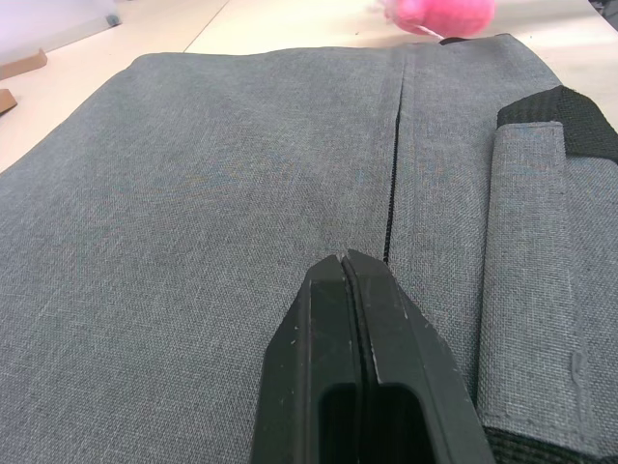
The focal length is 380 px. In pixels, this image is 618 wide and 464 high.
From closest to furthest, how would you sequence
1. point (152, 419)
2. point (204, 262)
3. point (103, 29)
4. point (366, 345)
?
point (366, 345)
point (152, 419)
point (204, 262)
point (103, 29)

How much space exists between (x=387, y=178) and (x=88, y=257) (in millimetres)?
96

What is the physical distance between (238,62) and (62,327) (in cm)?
16.3

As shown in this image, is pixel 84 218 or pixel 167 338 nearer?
pixel 167 338

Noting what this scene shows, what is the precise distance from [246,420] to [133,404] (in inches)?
1.08

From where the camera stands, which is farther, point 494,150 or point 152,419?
point 494,150

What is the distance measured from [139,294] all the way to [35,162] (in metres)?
0.102

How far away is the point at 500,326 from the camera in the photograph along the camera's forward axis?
0.080 metres

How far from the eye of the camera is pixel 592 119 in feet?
0.435

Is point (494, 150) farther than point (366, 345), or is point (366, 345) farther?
point (494, 150)

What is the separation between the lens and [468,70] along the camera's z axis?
0.584 feet

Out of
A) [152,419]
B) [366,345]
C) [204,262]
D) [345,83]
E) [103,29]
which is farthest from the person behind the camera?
[103,29]

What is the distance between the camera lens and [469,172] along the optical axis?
0.122 metres

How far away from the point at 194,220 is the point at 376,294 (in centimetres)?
7.1

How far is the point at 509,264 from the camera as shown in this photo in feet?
0.297

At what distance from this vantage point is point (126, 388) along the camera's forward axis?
88 millimetres

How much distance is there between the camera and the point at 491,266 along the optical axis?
92 mm

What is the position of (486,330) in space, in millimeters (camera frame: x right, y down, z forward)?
(38, 21, 81)

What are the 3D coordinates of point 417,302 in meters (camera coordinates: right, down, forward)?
(0.026, 0.017, 0.090)

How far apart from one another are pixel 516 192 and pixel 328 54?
13.3cm

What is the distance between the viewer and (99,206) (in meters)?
0.130

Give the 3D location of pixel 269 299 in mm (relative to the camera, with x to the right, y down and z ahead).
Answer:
(-10, 17, 98)

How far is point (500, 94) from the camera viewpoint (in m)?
0.160
